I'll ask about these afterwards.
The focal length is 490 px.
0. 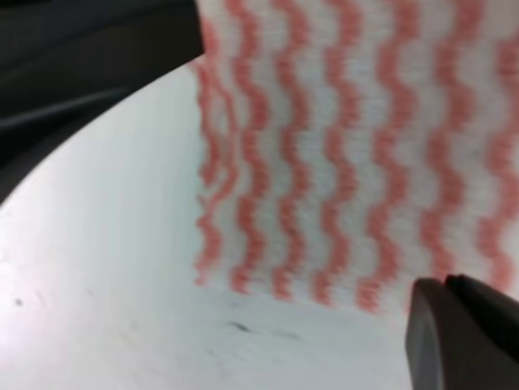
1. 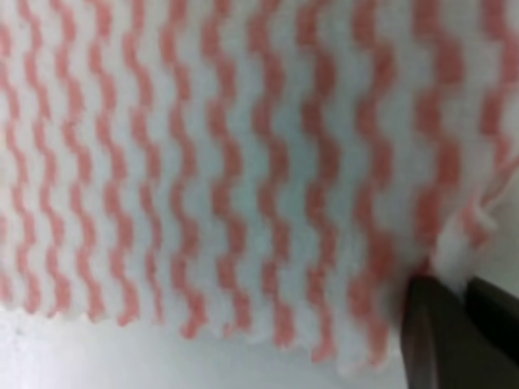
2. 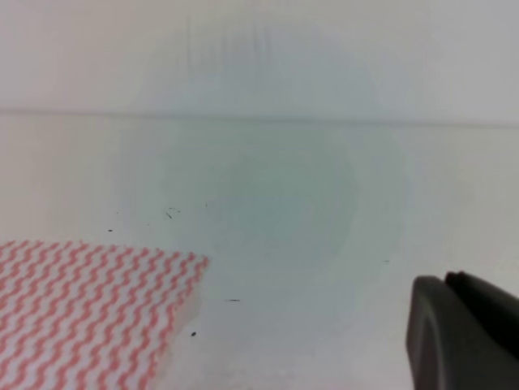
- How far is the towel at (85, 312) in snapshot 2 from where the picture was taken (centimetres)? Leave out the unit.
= 36.3
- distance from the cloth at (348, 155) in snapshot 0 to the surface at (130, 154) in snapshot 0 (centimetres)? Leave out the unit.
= 8.4
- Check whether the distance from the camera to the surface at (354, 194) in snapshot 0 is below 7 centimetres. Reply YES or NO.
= NO
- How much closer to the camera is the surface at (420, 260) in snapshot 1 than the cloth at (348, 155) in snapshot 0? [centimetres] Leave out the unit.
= 2.6
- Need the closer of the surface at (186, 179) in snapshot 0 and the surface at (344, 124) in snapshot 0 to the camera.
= surface at (344, 124) in snapshot 0
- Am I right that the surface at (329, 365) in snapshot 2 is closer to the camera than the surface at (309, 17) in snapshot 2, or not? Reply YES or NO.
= YES
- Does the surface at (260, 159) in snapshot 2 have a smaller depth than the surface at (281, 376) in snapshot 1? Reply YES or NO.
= NO
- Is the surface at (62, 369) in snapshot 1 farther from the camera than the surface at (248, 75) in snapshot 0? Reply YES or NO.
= YES
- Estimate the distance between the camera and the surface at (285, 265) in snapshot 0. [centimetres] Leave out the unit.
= 17.5
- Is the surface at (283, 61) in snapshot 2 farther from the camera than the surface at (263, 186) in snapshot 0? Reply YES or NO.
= YES
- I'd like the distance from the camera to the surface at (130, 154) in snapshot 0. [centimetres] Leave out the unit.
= 18.8
